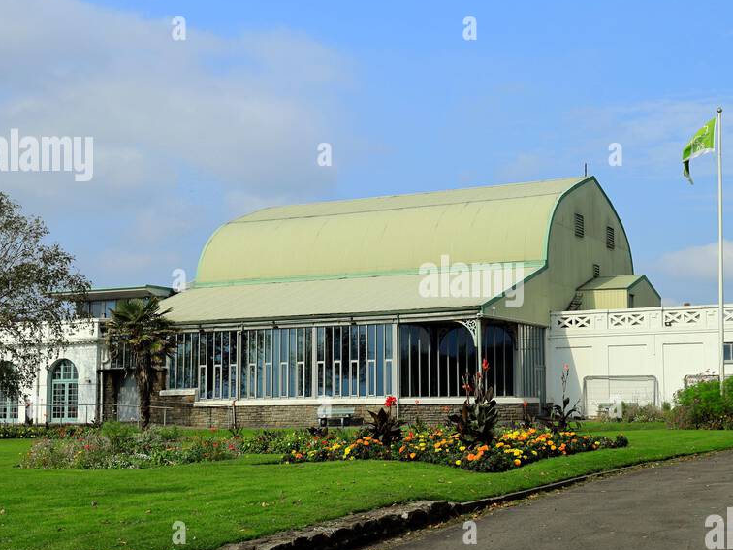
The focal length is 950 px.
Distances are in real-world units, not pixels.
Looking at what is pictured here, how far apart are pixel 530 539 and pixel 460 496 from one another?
337cm

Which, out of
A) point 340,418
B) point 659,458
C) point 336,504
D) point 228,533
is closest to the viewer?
point 228,533

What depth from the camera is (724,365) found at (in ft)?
125

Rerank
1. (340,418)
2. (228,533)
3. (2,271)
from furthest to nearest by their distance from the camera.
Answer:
(2,271), (340,418), (228,533)

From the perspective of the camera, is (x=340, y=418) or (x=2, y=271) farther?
(x=2, y=271)

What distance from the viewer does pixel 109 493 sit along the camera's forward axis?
610 inches

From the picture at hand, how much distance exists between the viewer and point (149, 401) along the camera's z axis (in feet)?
143

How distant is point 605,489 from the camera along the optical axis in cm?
1651

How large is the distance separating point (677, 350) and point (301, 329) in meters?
16.2

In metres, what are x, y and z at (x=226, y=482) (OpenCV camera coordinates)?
(-2.43, 3.63, 16.79)

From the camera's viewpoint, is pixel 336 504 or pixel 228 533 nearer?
pixel 228 533

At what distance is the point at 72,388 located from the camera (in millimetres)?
50433

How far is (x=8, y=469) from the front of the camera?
70.2 ft

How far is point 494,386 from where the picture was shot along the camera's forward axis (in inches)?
1484

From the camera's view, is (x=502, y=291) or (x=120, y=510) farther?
(x=502, y=291)

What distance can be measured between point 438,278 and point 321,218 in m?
11.5

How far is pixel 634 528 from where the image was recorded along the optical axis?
12.2m

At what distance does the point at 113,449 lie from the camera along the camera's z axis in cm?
2265

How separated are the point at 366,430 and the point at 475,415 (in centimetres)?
355

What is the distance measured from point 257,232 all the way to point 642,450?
35.7m

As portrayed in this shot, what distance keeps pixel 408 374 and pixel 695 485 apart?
2269 centimetres

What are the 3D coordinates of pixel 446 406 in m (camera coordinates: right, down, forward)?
(3.16, 5.21, 37.24)

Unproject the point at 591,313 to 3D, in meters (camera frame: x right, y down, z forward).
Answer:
(10.08, 1.72, 41.74)
